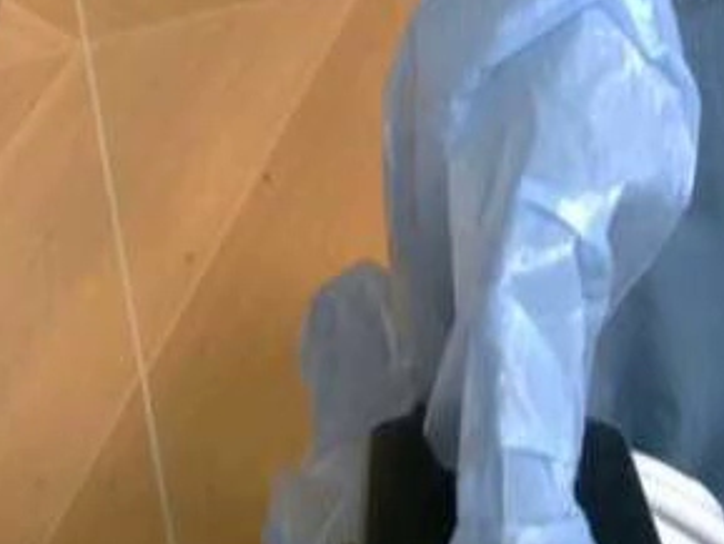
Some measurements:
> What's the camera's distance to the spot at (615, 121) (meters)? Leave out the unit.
0.102
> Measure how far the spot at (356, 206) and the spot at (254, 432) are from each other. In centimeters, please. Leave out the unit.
13.4
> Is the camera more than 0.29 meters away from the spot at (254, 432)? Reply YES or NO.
YES
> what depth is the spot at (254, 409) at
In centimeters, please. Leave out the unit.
47.1
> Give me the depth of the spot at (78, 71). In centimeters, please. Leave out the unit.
56.6
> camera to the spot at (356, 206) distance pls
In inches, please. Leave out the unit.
20.9
